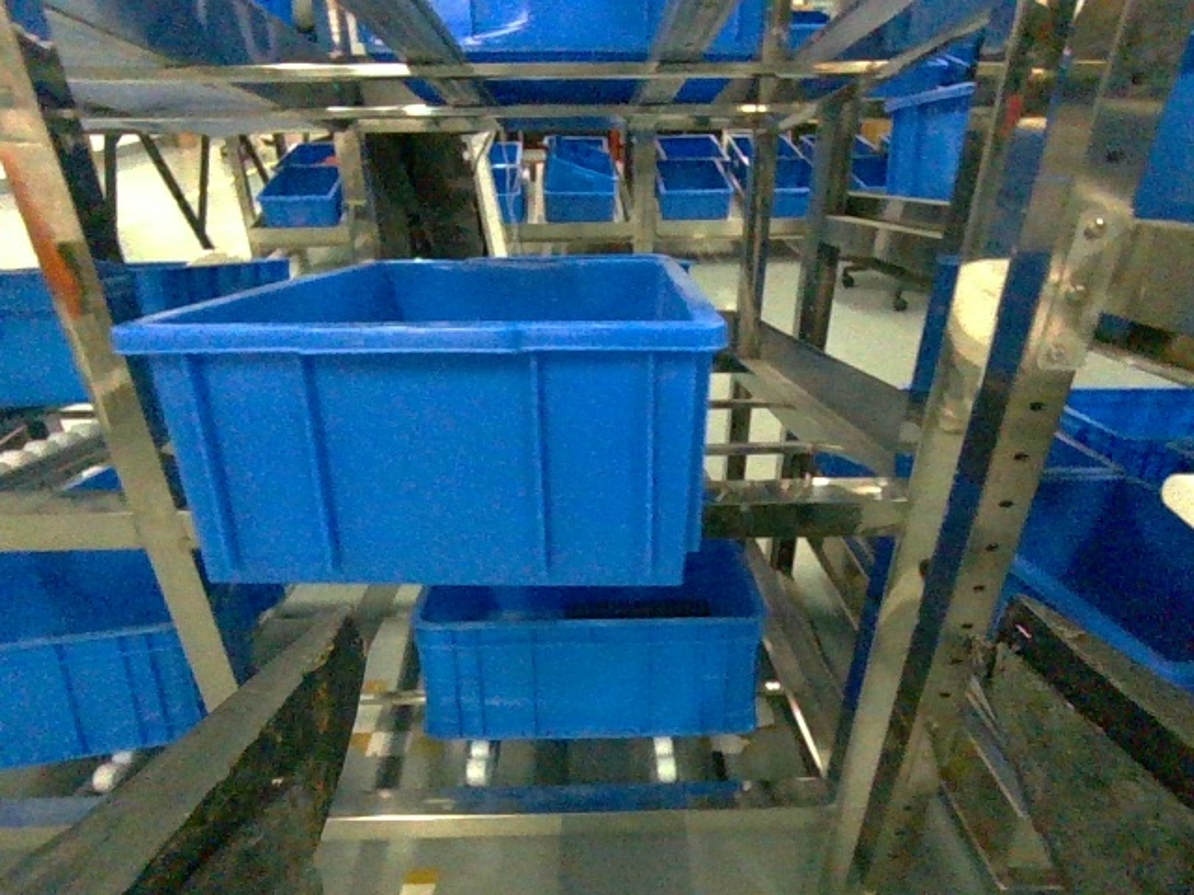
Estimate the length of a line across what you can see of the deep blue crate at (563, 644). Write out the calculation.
Actual span ≈ 39.1 cm
Endpoints: (421, 651), (760, 635)
Span in the image = sqrt((760 - 421)^2 + (651 - 635)^2) = 339 px
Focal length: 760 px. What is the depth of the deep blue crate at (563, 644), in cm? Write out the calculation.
Distance from the camera = focal length * actual span / span in the image = 760 * 39.1 / 339 = 87.7 cm
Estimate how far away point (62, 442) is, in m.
0.823
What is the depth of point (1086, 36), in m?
0.491
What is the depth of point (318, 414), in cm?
43.9
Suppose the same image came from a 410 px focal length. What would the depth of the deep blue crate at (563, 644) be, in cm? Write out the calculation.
Distance from the camera = focal length * actual span / span in the image = 410 * 39.1 / 339 = 47.3 cm
